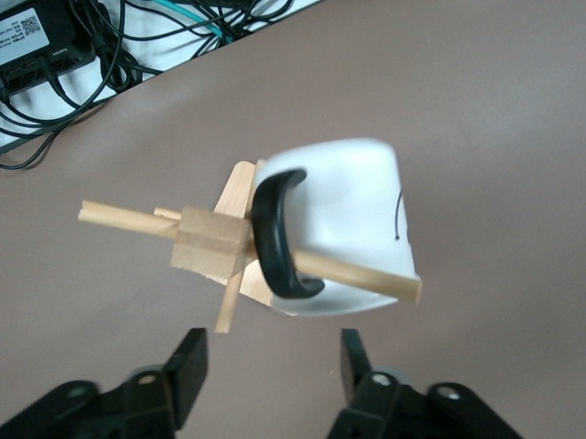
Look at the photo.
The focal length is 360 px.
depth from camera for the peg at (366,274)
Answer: About 15.0 cm.
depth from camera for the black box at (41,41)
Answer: About 48.3 cm.
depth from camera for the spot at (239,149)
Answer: About 48.2 cm.
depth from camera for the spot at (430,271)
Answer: About 47.7 cm.
